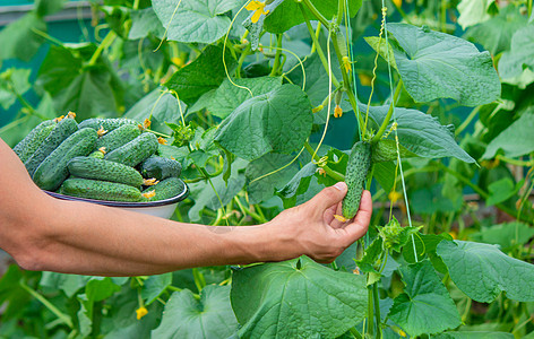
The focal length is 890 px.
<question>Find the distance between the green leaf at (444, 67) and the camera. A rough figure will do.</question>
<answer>1.3 metres</answer>
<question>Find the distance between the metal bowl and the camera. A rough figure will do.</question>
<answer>1.3 metres</answer>
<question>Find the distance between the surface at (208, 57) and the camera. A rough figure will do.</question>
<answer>1.6 metres</answer>
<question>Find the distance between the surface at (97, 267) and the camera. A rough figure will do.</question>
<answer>1.3 metres</answer>
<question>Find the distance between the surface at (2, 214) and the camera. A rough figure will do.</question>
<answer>1.2 metres</answer>
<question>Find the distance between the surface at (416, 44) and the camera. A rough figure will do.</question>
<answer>1.4 metres</answer>
